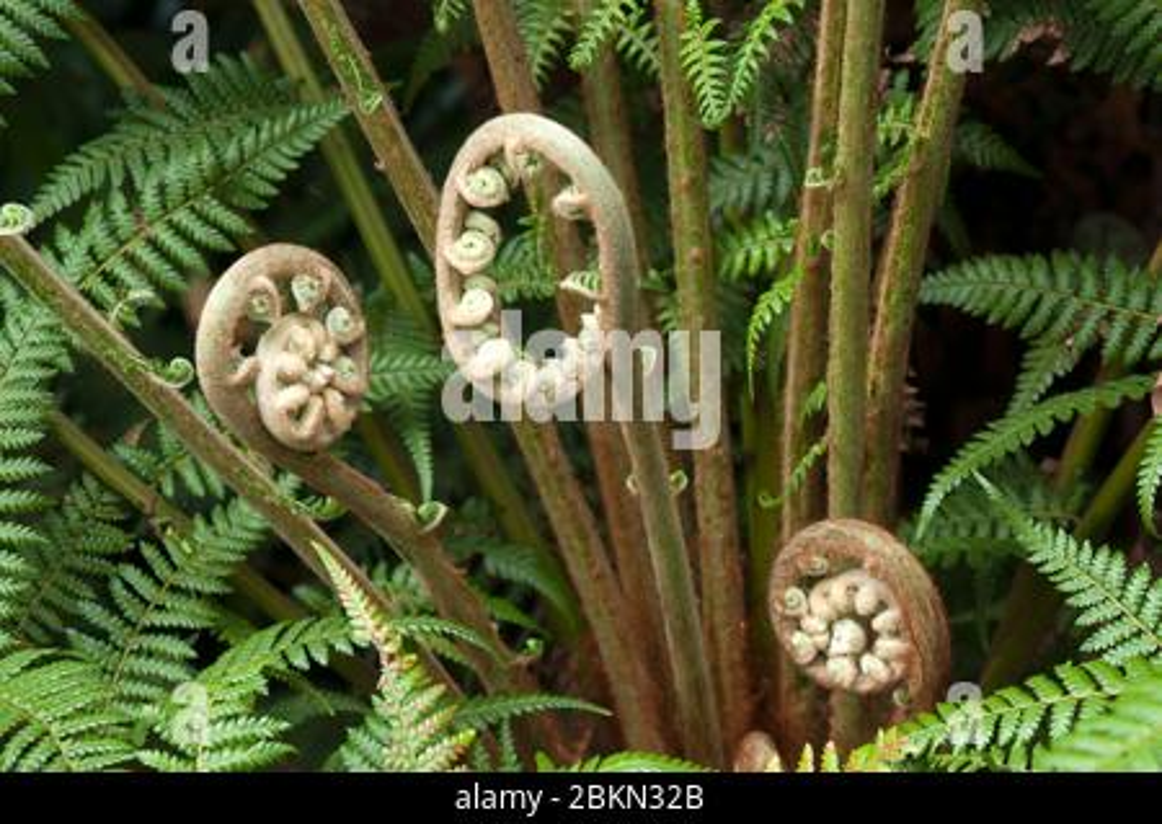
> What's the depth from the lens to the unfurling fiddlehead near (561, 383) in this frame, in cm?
85.0 centimeters
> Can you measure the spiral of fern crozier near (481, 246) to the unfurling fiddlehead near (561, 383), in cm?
5.1 centimeters
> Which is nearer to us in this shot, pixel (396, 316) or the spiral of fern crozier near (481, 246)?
the spiral of fern crozier near (481, 246)
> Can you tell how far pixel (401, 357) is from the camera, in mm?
1112 millimeters
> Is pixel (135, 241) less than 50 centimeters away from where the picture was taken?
no
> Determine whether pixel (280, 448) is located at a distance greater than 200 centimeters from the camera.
no
